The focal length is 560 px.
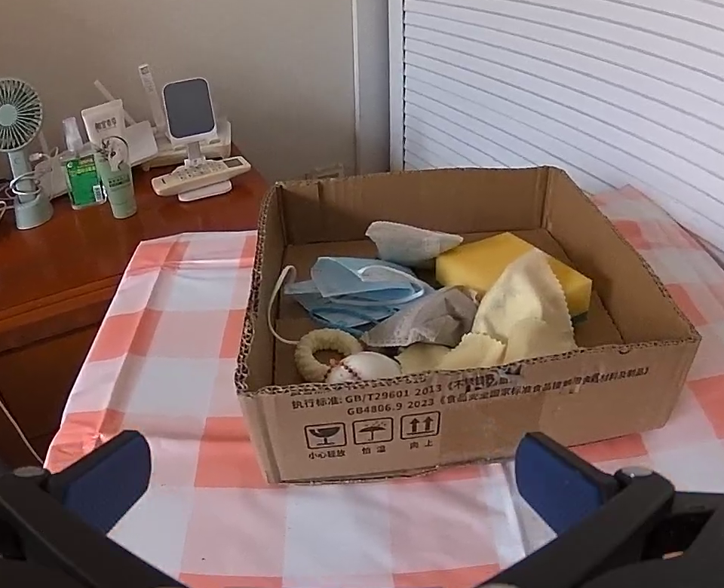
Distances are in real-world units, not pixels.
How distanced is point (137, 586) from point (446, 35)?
3.000 feet

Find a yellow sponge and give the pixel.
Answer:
[498,264]

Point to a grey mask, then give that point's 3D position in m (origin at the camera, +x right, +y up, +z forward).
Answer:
[423, 326], at (0.036, -0.019, 0.328)

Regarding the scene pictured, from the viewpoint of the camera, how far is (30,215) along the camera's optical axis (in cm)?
67.3

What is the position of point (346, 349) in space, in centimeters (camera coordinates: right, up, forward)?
(-1.0, -3.5, 35.3)

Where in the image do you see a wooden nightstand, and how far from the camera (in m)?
(38, 280), 0.575 m

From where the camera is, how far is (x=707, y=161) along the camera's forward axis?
0.495m

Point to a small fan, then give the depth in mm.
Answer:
[10,122], 617 mm

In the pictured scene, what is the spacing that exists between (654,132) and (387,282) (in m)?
0.389

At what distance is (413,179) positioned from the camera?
46.5cm

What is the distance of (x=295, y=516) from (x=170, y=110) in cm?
58.5

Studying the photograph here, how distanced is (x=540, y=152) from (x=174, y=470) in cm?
63.3

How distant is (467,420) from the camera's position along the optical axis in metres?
0.279

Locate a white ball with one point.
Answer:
(366, 367)

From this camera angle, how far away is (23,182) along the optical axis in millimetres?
661

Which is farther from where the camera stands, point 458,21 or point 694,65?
point 458,21

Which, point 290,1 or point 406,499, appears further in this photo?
point 290,1

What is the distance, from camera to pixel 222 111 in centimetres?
94.2

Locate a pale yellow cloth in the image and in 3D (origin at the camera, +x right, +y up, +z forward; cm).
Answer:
[521,310], at (9.4, -1.0, 32.4)

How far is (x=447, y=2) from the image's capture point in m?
0.800

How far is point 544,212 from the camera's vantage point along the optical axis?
19.46 inches

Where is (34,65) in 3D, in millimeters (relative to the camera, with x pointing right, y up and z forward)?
(-519, 371, 738)
